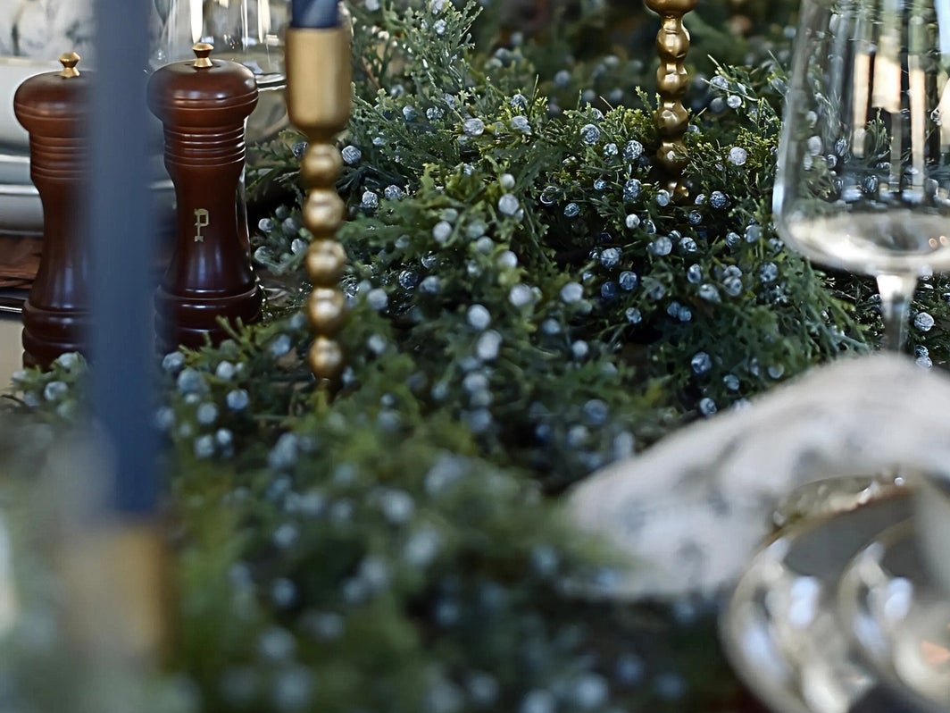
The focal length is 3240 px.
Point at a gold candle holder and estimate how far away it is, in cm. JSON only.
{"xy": [321, 171], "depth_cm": 118.5}
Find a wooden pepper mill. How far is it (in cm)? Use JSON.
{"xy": [205, 196], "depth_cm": 131.5}
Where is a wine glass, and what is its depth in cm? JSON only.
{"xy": [901, 119], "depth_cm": 120.0}
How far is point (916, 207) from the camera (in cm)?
120.5
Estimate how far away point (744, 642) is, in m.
1.053
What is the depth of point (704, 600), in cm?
109.0
